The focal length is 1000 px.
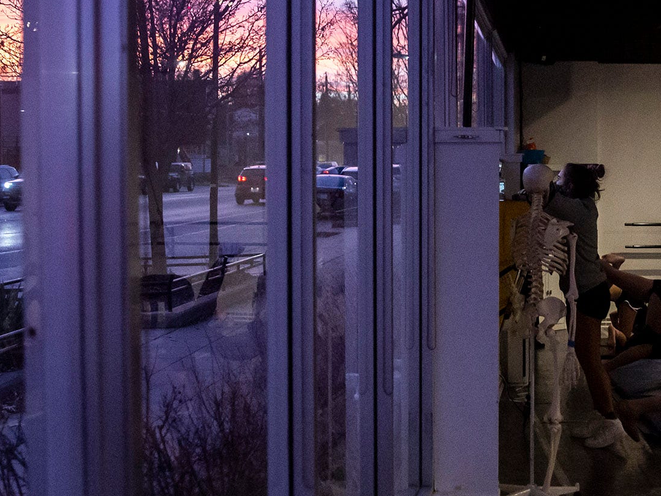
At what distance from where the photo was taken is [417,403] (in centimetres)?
461

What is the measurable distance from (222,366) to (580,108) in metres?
9.70

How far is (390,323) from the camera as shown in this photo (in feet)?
11.8

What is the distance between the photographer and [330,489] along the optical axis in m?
3.23

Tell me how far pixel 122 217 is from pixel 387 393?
2.31m

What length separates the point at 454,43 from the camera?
582cm

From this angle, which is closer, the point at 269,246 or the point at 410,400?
the point at 269,246

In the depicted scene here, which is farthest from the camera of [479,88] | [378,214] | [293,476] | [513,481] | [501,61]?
[501,61]

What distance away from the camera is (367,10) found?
133 inches

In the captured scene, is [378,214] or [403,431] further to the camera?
[403,431]

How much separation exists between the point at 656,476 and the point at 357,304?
269 centimetres

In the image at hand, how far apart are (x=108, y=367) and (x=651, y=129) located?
1063 cm

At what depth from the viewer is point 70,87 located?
1245 millimetres

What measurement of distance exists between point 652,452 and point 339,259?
135 inches

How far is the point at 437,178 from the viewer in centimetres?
455

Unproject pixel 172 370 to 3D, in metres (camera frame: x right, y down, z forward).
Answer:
(-0.26, 0.20, 1.71)

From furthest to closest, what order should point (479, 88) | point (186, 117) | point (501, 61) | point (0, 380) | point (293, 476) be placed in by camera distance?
point (501, 61) → point (479, 88) → point (293, 476) → point (186, 117) → point (0, 380)

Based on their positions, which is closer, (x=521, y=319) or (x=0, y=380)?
(x=0, y=380)

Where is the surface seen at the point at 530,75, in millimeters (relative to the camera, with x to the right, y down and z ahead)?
(2270, -1951, 11131)

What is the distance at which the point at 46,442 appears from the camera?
126 centimetres

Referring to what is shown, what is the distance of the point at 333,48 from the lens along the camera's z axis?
9.69 ft

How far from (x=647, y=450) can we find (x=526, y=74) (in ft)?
20.5

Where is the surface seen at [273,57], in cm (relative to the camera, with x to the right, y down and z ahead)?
(-12, -43, 229)
